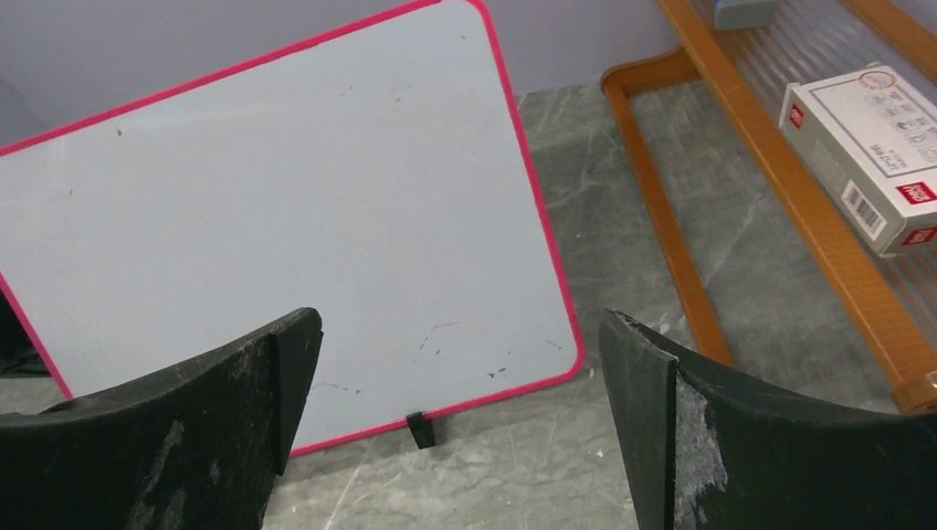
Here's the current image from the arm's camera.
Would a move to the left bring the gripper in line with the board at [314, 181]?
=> yes
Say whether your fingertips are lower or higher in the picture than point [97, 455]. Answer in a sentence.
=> In the picture, the fingertips appear higher than point [97, 455].
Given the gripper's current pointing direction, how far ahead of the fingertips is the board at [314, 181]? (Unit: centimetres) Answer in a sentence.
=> The axial distance from the jaws to the board at [314, 181] is 18.5 cm.
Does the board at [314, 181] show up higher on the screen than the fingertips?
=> Yes.
